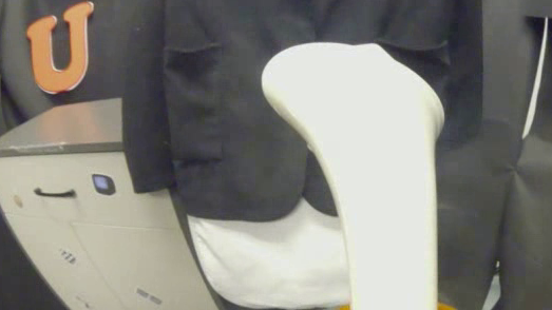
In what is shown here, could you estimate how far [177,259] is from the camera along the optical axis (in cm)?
54.9

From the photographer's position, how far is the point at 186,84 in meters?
0.390

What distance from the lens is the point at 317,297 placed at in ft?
1.489

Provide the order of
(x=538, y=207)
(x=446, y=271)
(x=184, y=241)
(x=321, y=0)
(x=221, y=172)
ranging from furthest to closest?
1. (x=446, y=271)
2. (x=538, y=207)
3. (x=184, y=241)
4. (x=221, y=172)
5. (x=321, y=0)

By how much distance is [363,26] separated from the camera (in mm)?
360

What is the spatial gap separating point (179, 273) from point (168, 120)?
0.324m

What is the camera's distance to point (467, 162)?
83.4 centimetres

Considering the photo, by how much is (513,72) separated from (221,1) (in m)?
0.796

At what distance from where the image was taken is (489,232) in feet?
2.916

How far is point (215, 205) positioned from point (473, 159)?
745 mm

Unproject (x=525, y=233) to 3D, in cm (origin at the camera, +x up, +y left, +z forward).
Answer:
(-27.4, -72.3, 78.6)

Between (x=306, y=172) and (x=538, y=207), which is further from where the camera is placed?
(x=538, y=207)

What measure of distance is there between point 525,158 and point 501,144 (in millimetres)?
104

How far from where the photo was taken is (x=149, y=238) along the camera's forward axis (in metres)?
0.535

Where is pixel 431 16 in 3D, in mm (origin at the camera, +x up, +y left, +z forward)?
(198, -171, 348)

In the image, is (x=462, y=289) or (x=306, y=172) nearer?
(x=306, y=172)

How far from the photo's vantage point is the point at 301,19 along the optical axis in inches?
14.22
